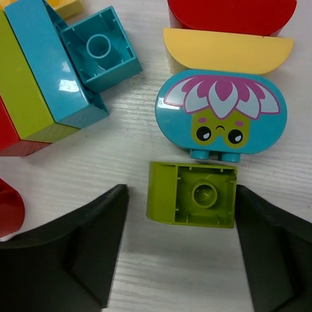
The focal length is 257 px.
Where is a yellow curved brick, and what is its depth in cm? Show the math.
Location: (226, 49)
Endpoints: (167, 50), (285, 59)
Apparent size = √((285 − 167)² + (59 − 50)²) = 118 px
True size ≈ 5.7 cm
Depth = focal length × true size / apparent size = 257 × 5.7 / 118 = 12.4 cm
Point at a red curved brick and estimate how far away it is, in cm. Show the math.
Location: (233, 12)
Endpoints: (169, 18), (290, 18)
Apparent size = 290 − 169 = 121 px
True size ≈ 5.9 cm
Depth = focal length × true size / apparent size = 257 × 5.9 / 121 = 12.5 cm
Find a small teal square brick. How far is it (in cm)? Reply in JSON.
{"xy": [100, 47], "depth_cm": 13.8}
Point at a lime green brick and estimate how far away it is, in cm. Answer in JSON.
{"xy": [192, 203], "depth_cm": 13.4}
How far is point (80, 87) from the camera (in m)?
0.124
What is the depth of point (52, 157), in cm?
15.4
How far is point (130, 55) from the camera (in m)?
0.136
